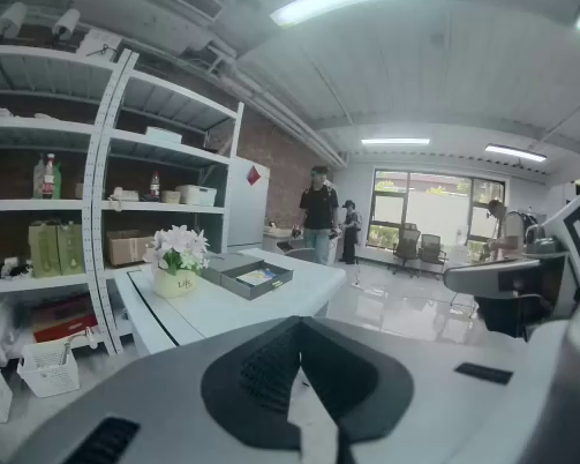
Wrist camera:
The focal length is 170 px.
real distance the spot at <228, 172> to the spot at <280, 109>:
144 cm
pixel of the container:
<226, 282>
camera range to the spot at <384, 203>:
437 cm
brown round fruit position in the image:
no brown round fruit in this image
